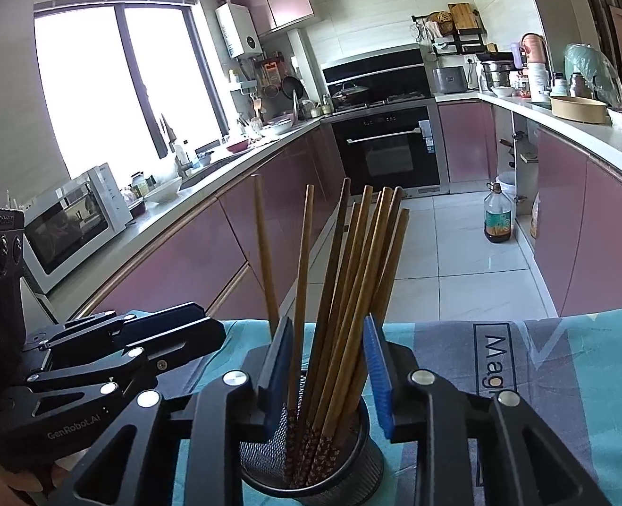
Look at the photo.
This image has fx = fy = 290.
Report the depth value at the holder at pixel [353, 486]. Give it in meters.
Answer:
0.14
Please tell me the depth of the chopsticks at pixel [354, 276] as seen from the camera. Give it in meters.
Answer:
0.15
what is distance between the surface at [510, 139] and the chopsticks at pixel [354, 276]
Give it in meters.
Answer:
1.78
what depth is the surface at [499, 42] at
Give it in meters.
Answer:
1.40
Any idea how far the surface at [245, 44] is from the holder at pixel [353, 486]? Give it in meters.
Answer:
2.62
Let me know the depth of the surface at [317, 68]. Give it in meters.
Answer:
2.30
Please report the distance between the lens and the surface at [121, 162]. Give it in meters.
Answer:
1.29
